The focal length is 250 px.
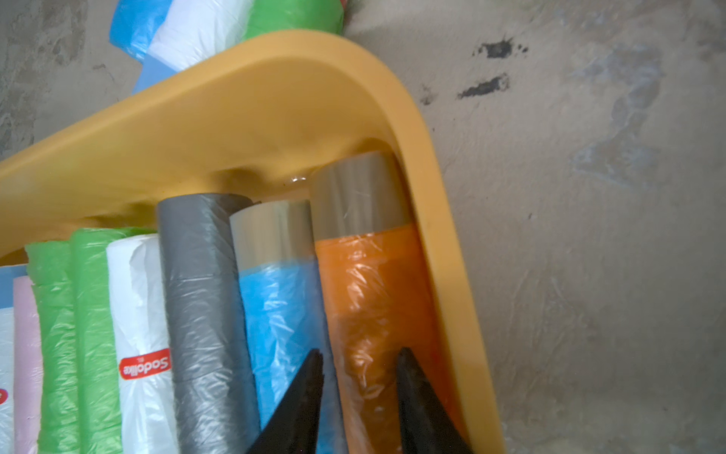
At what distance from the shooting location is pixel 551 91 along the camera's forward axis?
0.394ft

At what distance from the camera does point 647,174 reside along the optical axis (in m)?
0.108

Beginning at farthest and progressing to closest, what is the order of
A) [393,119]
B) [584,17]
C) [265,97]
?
1. [584,17]
2. [265,97]
3. [393,119]

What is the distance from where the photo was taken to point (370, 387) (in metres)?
0.087

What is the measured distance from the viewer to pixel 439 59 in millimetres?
136

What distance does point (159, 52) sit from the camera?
0.140 m

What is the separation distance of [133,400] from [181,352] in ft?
0.148

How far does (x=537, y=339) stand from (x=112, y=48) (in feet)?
1.221

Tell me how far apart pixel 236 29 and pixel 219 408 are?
0.182 meters

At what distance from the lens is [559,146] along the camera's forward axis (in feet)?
0.387

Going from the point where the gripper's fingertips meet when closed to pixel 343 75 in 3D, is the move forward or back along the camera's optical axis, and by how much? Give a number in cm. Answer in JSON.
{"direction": "back", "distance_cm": 1.9}

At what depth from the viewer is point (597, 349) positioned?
0.111 m

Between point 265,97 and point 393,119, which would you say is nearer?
point 393,119

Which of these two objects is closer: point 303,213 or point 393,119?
point 393,119

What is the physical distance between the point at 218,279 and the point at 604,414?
0.589 ft

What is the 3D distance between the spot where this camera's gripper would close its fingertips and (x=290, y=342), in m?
0.032

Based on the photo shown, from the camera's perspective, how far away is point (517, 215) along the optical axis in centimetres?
12.2

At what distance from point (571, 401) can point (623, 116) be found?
0.394 feet

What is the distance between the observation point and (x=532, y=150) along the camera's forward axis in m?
0.121

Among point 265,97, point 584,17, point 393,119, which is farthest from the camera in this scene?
point 584,17

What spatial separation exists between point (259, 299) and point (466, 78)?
0.143 m

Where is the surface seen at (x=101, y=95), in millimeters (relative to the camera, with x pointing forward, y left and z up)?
(224, 227, 107)

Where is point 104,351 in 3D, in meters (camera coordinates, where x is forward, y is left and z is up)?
(0.144, 0.144, -0.067)

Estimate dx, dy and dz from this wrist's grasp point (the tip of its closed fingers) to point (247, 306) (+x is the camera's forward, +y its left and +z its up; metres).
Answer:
(0.020, 0.050, 0.017)

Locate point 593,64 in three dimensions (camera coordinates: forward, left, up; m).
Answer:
(0.115, -0.107, 0.069)

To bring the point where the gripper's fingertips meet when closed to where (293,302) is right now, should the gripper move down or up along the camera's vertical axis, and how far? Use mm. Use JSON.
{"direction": "up", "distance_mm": 20}

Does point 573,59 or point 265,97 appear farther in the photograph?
point 573,59
